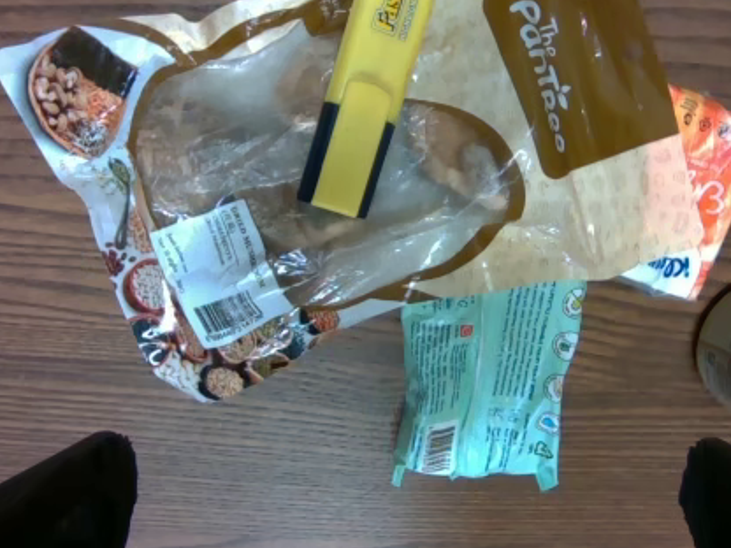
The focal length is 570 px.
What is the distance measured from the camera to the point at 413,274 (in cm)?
21.7

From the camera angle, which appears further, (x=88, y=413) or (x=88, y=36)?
(x=88, y=413)

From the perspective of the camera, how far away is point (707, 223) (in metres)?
0.211

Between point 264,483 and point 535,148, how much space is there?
7.75 inches

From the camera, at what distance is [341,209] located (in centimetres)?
19.6

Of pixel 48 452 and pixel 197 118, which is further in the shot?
pixel 48 452

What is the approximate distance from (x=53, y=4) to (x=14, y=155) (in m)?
0.060

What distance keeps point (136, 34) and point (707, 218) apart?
222 millimetres

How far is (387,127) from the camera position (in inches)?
7.37

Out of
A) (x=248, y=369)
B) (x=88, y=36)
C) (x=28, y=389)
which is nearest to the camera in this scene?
(x=88, y=36)

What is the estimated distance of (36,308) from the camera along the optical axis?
251mm

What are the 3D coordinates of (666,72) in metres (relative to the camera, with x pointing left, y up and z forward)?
(-0.124, 0.083, 0.221)

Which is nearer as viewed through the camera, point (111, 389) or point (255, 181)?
point (255, 181)

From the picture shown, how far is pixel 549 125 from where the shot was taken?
195 mm

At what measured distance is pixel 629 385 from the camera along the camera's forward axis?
26.3cm

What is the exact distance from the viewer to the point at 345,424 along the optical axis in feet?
0.879

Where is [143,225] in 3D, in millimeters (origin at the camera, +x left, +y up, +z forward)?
(79, 18, 211)

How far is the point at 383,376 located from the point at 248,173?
112 mm

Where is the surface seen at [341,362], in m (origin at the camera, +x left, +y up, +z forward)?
(0.010, -0.040, 0.259)

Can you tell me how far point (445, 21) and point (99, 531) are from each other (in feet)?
0.572

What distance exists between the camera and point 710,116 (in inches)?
8.02

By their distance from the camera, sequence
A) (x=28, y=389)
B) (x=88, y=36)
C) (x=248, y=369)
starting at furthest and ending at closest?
(x=28, y=389) → (x=248, y=369) → (x=88, y=36)

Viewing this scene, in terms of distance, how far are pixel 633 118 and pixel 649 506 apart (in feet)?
0.659
